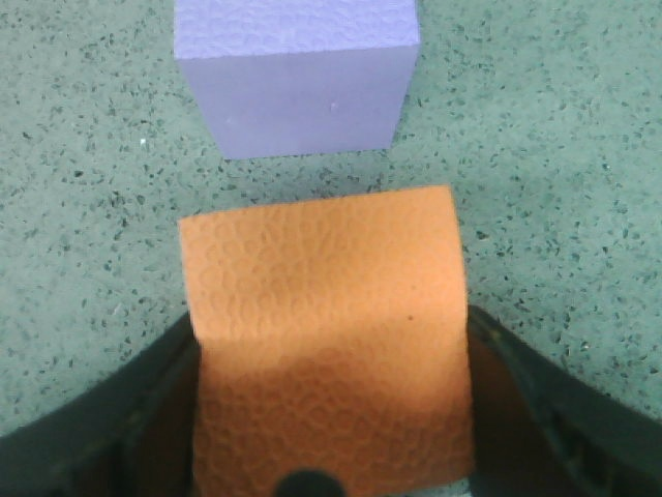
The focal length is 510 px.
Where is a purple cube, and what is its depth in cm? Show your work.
Pixel: (291, 77)
Edge pixels: (187, 79), (410, 79)
Size in the image = 410 - 187 = 223 px
True size: about 5.9 cm
Depth = focal length * true size / size in the image = 510 * 5.9 / 223 = 13.5 cm
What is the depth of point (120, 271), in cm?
16.9
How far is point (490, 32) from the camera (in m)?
0.20
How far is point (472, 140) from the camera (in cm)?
18.3
